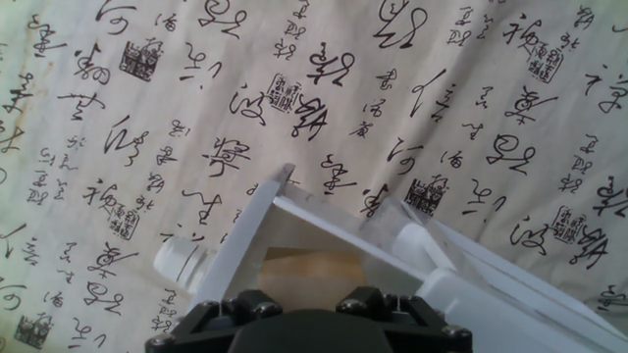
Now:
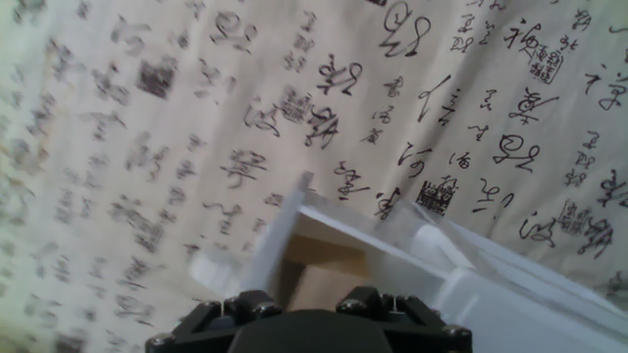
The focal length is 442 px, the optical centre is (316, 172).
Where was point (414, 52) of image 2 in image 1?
[409, 44]
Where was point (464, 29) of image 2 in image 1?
[462, 22]
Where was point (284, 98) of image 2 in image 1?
[271, 86]
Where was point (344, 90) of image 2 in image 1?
[335, 81]
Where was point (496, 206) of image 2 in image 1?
[487, 209]
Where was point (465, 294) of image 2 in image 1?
[445, 296]
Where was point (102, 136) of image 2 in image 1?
[81, 117]
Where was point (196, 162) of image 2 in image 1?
[178, 148]
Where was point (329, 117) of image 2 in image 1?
[318, 107]
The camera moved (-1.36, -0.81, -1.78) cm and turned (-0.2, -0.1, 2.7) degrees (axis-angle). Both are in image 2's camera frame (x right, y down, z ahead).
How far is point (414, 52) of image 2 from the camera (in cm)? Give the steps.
In image 1: (409, 44)
Lens distortion: small
Without the rotation = (409, 44) rotated by (0.2, 0.1, -2.7) degrees = (404, 38)
Parallax in y = 38 − 52 = -14 px
Pixels from centre = 38 − 172 = -134 px
Depth = (focal length × move down − pixels from centre × move ahead) ÷ parallax = (442 × (-0.81) − (-134) × (-1.78)) ÷ (-14) = (-358.02 − 238.52) ÷ (-14) = -596.54 ÷ (-14) = 42.6 cm
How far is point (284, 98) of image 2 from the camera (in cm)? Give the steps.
In image 1: (271, 86)
Lens distortion: small
Without the rotation = (271, 86) rotated by (0.2, 0.1, -2.7) degrees = (268, 87)
Parallax in x = 268 − 284 = -16 px
Pixels from centre = 268 − 316 = -48 px
Depth = (focal length × move right − pixels from centre × move ahead) ÷ parallax = (442 × (-1.36) − (-48) × (-1.78)) ÷ (-16) = (-601.12 − 85.44) ÷ (-16) = -686.56 ÷ (-16) = 42.9 cm
